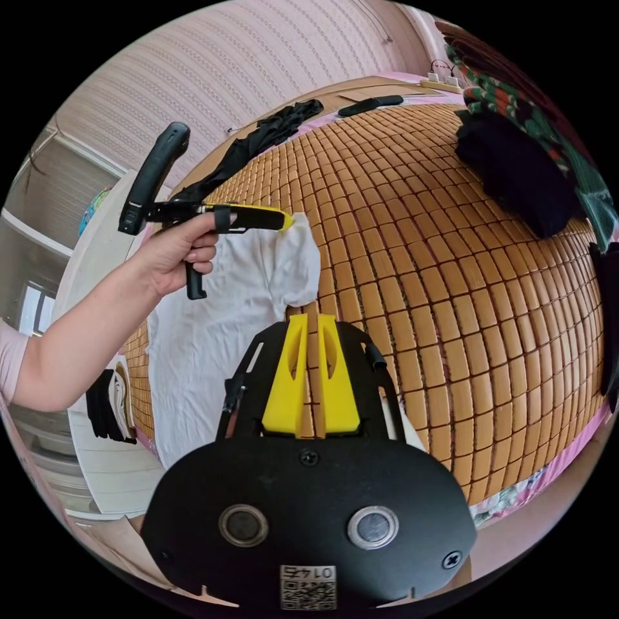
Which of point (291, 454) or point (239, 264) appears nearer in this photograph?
point (291, 454)

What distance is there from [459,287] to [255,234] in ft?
1.078

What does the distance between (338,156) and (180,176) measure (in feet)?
5.889

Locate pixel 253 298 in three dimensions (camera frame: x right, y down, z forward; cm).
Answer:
(-9.0, -2.9, 27.4)

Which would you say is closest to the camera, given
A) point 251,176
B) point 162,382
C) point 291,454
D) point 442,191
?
point 291,454

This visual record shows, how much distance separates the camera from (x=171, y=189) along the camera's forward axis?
1.186 m

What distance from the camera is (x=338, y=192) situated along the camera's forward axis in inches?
10.29

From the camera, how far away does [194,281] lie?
189 millimetres

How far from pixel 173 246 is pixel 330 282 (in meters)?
0.186

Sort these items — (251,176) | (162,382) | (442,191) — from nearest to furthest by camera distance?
(442,191) < (162,382) < (251,176)

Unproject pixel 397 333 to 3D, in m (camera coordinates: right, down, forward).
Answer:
(0.090, 0.017, 0.175)

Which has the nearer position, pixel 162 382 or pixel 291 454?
pixel 291 454

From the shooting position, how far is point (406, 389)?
15.7 centimetres

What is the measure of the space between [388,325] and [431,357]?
57 mm

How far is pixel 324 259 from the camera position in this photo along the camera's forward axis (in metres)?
0.239

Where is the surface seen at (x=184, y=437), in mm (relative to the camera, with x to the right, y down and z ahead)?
(-271, 258, 279)

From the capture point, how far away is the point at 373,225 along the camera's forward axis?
0.719 feet

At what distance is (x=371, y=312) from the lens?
0.632ft

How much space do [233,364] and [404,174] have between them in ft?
1.345

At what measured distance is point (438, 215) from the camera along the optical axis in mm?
182

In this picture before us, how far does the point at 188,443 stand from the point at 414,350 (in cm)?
44.0

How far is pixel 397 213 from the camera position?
20.8 centimetres

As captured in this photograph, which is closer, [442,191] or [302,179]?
[442,191]
